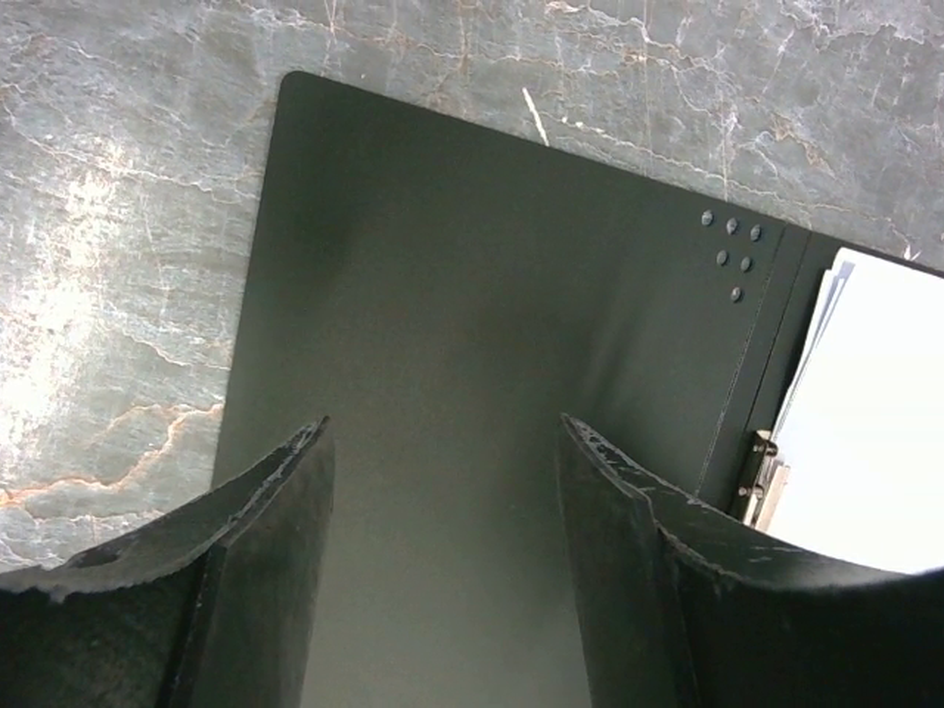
[request] I need to line up with the clip @ (760,475). How far sideways?
[a] 16.7 centimeters right
[b] 16.7 centimeters left
[reply] a
[request] Along the approach direction, how far must the gripper still advance to reach the clip @ (760,475)?
[a] 5.1 centimeters
[b] 8.7 centimeters
[reply] b
